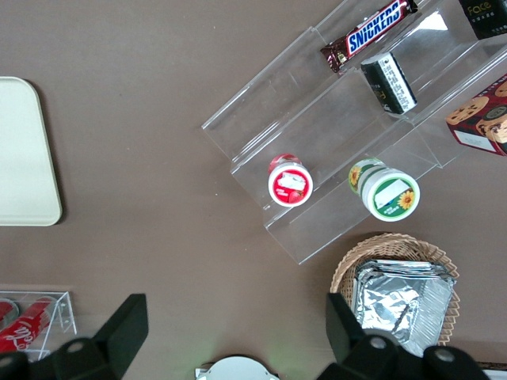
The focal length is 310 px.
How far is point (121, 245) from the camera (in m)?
0.59
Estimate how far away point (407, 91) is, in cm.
37.0
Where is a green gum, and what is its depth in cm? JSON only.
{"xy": [388, 191], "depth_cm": 31.3}
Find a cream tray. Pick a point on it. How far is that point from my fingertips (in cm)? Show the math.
Where the fingertips would meet: at (238, 295), depth ≈ 15.5 cm
Cream tray: at (24, 151), depth ≈ 53.9 cm
Ahead = object depth − fingertip depth = 53.9 − 15.5 = 38.4 cm
Right of the fingertips ≈ -40.6 cm
Down from the fingertips ≈ -12.3 cm
Total distance = √(ahead² + right² + down²) = √(38.4² + (-40.6)² + (-12.3)²) = 57.2 cm
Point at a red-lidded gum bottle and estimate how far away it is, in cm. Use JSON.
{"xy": [291, 180], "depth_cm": 37.5}
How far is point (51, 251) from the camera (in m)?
0.60
